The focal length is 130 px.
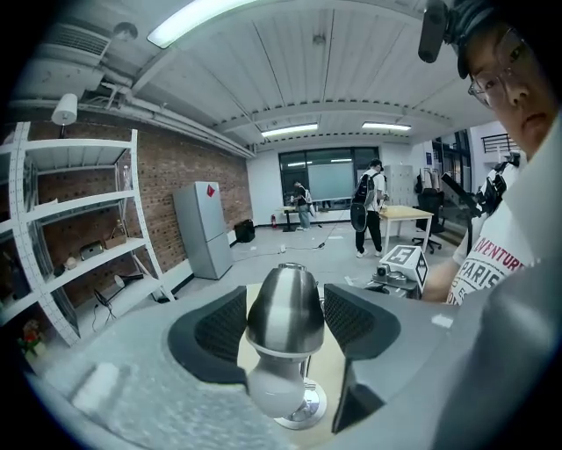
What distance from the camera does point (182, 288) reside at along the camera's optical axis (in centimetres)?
161.8

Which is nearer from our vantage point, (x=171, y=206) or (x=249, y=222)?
(x=171, y=206)

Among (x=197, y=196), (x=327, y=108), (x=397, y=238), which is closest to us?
(x=197, y=196)

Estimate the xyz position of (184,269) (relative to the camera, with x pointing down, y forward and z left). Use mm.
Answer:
(743, 1794, 1550)

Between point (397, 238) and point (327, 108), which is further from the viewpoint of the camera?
point (397, 238)

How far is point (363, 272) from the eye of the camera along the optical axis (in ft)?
5.47

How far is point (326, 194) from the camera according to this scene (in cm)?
442.3

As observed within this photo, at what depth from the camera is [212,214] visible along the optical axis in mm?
1822

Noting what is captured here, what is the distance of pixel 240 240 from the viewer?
11.329 feet

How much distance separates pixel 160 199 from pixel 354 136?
5.11 metres

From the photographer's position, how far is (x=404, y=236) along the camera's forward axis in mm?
2492

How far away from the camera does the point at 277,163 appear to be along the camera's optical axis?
4209 millimetres

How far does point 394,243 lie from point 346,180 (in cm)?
267.8

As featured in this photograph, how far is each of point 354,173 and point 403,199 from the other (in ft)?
6.04

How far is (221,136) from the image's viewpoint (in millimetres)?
2243

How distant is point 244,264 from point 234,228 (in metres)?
1.39

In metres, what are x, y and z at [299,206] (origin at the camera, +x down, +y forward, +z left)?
(-0.464, 3.717, -0.528)

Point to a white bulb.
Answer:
[276, 390]
